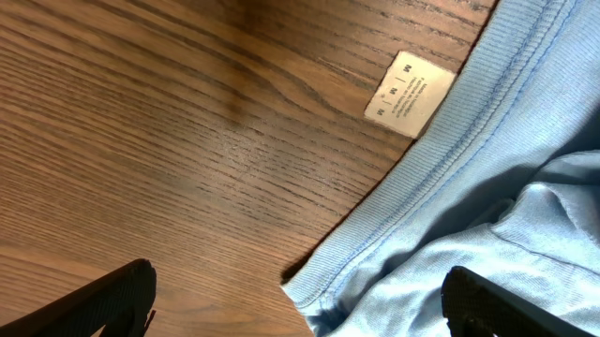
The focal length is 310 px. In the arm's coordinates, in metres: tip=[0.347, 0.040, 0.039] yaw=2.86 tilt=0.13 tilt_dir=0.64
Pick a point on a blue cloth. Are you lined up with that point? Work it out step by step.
Blue cloth: pixel (484, 202)
Spot straight below the gripper: (307, 188)
Offset right in the image ≈ 0.078 m
Offset up in the image ≈ -0.002 m
Image right, in the arm's axes = (cos(yaw), sin(yaw)) = (cos(2.86), sin(2.86)) = (-0.961, 0.278)
Image up, in the arm's axes = (-sin(yaw), cos(yaw)) = (-0.278, -0.961)
Move = offset right × image right + offset up × image up = 0.078 × (-0.961, 0.278) + (-0.002) × (-0.278, -0.961) = (-0.074, 0.024) m
Goal = tip + move = (0.347, 0.040) + (-0.074, 0.024) = (0.273, 0.064) m
Distance to move = √((-0.074)² + 0.024²) = 0.078 m
Lined up (within 0.02 m)? 0.078 ≥ 0.02, so no
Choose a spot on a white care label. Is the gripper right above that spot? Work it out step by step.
White care label: pixel (415, 85)
Spot straight below the gripper: (307, 188)
Offset right in the image ≈ 0.037 m
Offset up in the image ≈ 0.047 m
Image right, in the arm's axes = (cos(yaw), sin(yaw)) = (cos(2.86), sin(2.86)) = (-0.961, 0.278)
Image up, in the arm's axes = (-sin(yaw), cos(yaw)) = (-0.278, -0.961)
Move = offset right × image right + offset up × image up = 0.037 × (-0.961, 0.278) + 0.047 × (-0.278, -0.961) = (-0.049, -0.035) m
Goal = tip + move = (0.347, 0.040) + (-0.049, -0.035) = (0.298, 0.005) m
Distance to move = √((-0.049)² + (-0.035)²) = 0.060 m
Lined up (within 0.02 m)? 0.060 ≥ 0.02, so no
